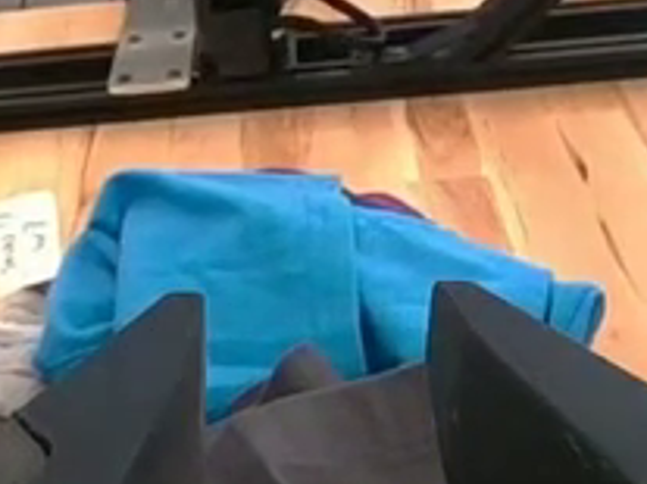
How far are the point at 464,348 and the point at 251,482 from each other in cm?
20.4

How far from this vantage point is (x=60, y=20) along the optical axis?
0.742 metres

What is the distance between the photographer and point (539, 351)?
0.292 feet

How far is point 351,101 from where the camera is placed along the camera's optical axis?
630 mm

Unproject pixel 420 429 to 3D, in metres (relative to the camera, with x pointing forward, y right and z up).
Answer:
(0.306, 0.027, -0.054)

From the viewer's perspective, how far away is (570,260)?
19.82 inches

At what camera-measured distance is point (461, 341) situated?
0.316 feet

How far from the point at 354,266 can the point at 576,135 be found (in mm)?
253

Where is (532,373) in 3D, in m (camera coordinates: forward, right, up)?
(0.084, 0.017, -0.010)

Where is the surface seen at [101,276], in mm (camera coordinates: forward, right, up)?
(408, -90, -14)

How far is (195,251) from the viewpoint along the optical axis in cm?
40.0

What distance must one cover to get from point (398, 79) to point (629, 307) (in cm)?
21.9

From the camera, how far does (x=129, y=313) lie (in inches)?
15.15

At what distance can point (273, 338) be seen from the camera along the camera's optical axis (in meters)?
0.373

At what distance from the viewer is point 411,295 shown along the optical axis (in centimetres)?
37.7
